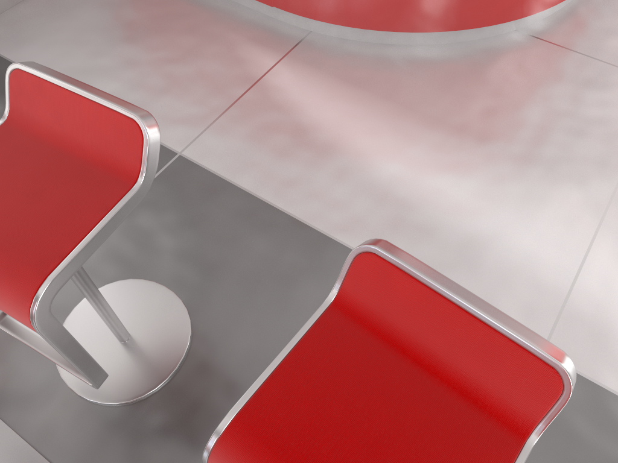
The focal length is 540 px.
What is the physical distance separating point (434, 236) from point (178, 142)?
1080mm

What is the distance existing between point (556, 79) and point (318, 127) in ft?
3.61

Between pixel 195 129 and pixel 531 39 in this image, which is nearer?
pixel 195 129

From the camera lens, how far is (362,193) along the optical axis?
202 cm

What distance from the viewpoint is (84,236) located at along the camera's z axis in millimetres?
1030

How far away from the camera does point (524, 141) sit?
2.17 metres

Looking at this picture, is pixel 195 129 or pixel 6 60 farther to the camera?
pixel 6 60

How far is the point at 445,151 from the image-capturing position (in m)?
2.14

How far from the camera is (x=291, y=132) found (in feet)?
7.22

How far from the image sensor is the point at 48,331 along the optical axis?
103 cm

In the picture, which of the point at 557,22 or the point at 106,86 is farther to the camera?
the point at 557,22

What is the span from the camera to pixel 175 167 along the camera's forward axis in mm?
2099

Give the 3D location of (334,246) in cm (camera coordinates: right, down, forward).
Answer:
(9, 5, 189)

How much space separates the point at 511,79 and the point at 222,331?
66.2 inches

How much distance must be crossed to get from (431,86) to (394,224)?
77cm

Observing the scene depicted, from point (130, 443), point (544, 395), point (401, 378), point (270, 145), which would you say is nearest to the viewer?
point (544, 395)

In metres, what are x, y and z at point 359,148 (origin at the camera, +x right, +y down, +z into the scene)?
(0.20, -0.33, 2.15)

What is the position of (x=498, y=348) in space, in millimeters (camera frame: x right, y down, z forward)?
(288, 178, 811)

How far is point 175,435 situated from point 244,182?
94cm

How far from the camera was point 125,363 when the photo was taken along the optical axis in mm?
1642

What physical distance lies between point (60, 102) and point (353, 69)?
1.56 m

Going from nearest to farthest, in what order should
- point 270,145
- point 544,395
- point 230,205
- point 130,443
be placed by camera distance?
point 544,395, point 130,443, point 230,205, point 270,145

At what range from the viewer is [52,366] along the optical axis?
165cm
